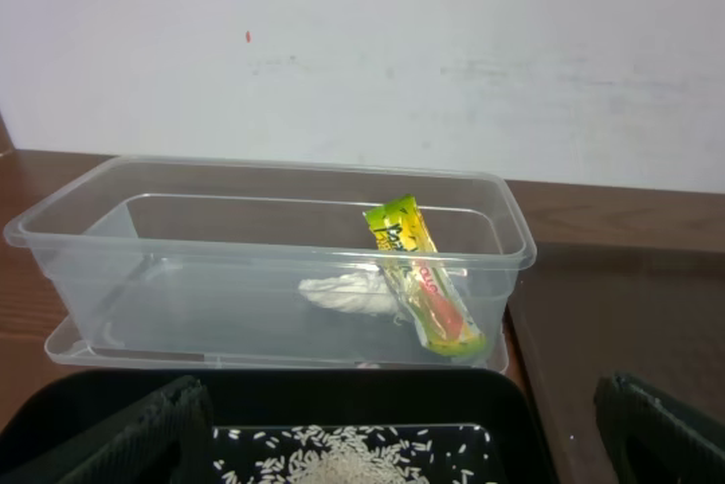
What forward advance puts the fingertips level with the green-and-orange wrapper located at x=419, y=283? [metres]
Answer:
0.153 m
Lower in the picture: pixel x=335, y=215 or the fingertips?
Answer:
the fingertips
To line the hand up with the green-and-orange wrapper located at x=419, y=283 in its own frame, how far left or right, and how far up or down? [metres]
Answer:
right 0.012 m, down 0.064 m
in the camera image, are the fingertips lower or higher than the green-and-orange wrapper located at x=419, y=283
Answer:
lower
